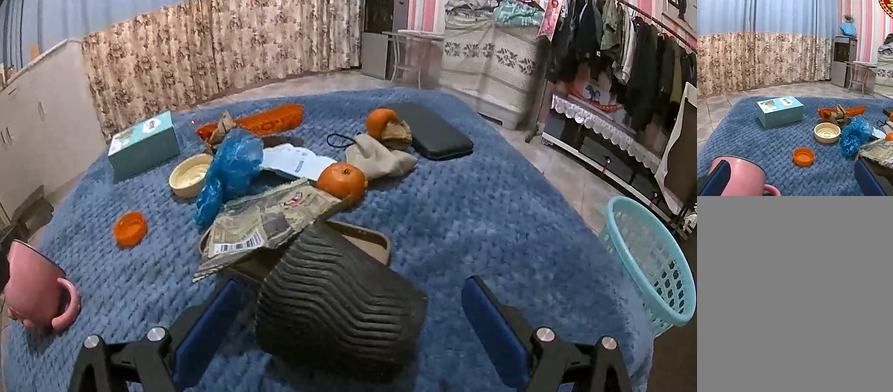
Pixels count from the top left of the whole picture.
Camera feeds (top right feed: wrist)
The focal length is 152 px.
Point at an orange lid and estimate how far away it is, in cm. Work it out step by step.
Pixel: (804, 156)
Edges: (792, 156), (815, 156)
Size in the image = 815 − 792 = 23 px
Physical size ≈ 4.3 cm
Distance = focal length × physical size ÷ size in the image = 152 × 4.3 ÷ 23 = 28.4 cm
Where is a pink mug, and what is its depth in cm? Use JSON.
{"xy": [740, 188], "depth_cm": 14.4}
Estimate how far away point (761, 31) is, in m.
2.122
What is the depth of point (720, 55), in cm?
192.4
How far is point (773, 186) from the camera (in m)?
0.222
